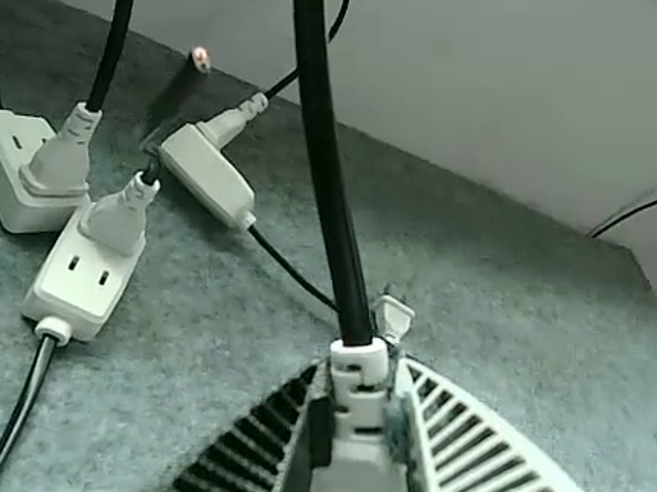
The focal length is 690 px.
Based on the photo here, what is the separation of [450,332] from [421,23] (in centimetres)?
19.9

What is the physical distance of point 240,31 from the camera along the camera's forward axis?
0.43m

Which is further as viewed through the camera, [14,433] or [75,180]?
[75,180]

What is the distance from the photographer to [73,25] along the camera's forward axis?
395 mm

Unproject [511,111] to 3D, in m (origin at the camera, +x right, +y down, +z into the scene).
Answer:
(0.140, -0.103, 0.525)

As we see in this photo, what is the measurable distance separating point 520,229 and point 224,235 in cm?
31.2

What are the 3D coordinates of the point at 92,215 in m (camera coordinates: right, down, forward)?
(-0.089, -0.011, 0.270)

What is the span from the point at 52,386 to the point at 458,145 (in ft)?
1.23

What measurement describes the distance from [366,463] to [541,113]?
464mm

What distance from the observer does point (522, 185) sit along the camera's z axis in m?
0.60

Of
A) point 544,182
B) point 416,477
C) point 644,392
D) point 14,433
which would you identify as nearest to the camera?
point 416,477

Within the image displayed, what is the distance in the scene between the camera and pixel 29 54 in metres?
0.36

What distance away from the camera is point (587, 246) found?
0.65 m

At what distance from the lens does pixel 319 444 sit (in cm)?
11.6

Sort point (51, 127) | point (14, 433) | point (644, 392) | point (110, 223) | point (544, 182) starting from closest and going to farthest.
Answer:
point (14, 433) → point (110, 223) → point (51, 127) → point (644, 392) → point (544, 182)

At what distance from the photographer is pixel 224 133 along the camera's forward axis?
34.8cm

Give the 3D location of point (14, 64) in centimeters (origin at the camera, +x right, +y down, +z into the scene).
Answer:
(-14.9, -8.6, 34.8)

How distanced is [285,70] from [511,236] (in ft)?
0.76

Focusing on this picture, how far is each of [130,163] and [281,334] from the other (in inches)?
4.44

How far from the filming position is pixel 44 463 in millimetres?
231

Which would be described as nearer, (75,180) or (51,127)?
(75,180)

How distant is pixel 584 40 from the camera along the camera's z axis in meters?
0.48

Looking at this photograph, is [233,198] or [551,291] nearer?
[233,198]
